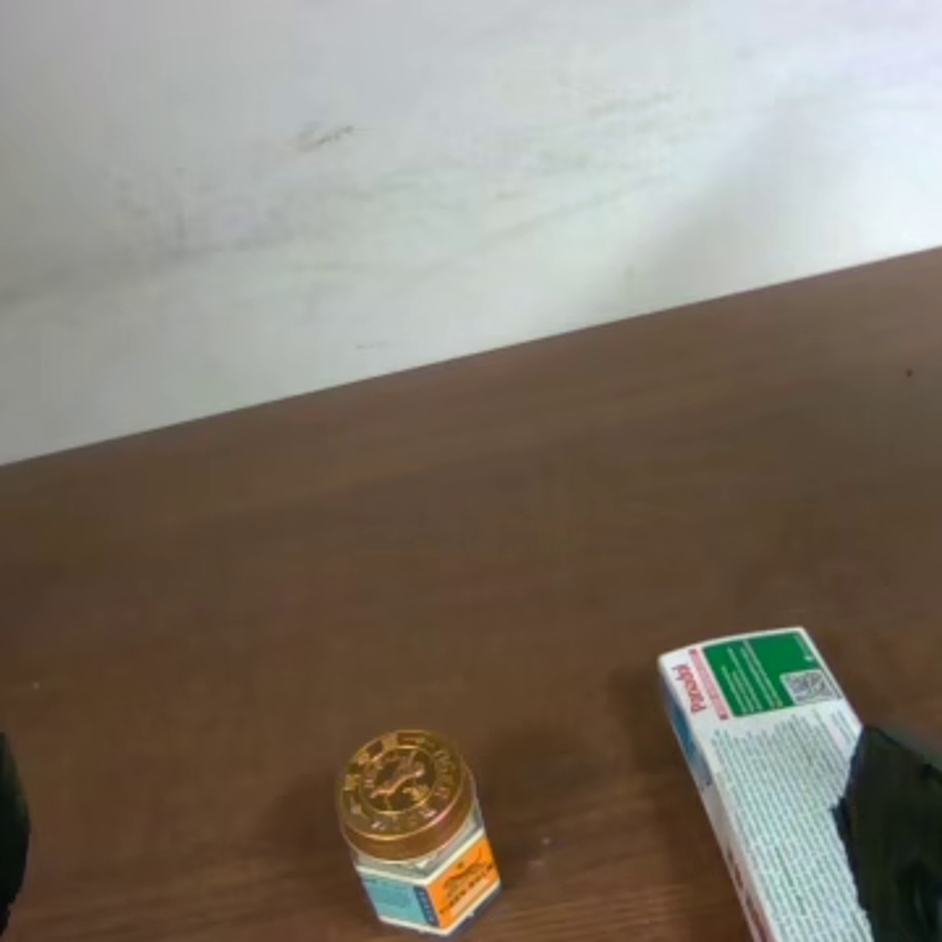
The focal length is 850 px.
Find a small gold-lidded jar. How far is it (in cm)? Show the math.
Location: (406, 807)
Endpoints: (353, 850), (479, 817)
Apparent span = sqrt((479 - 353)^2 + (850 - 817)^2) = 130 px
True span ≈ 3.7 cm
Distance from the camera = focal length * true span / apparent span = 850 * 3.7 / 130 = 24.2 cm
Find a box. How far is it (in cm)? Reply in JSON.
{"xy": [762, 718], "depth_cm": 26.3}
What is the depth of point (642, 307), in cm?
62.6
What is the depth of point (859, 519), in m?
0.378
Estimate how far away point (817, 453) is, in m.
0.427
